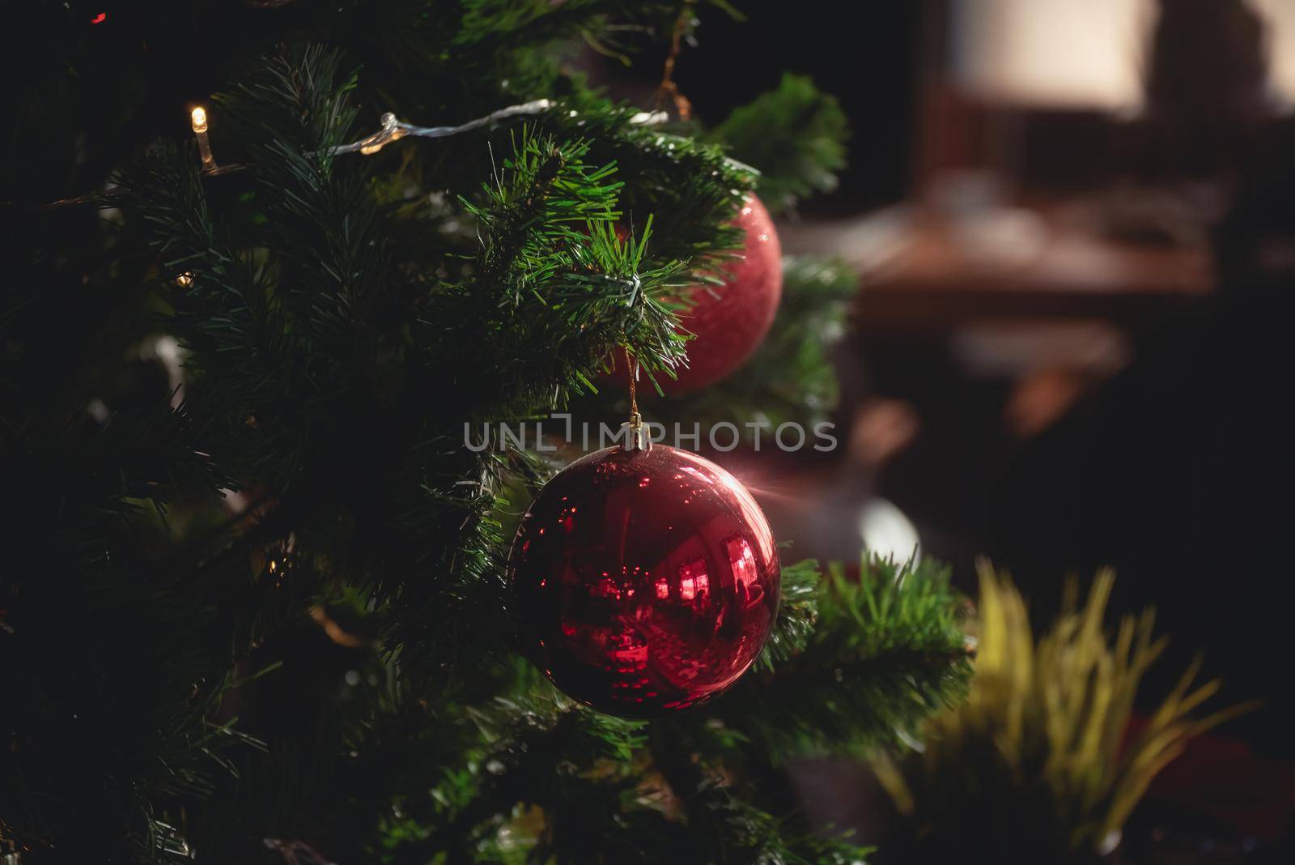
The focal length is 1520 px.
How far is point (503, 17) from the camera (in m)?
0.508
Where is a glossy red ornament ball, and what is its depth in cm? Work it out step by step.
Location: (644, 579)
Edges: (524, 646), (763, 514)
Size in the image = √((763 - 524)² + (646 - 514)²) = 273 px
Real size ≈ 8.0 cm
Depth = focal length × real size / size in the image = 1520 × 8.0 / 273 = 44.5 cm
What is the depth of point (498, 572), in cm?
46.5
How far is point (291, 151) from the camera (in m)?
0.443
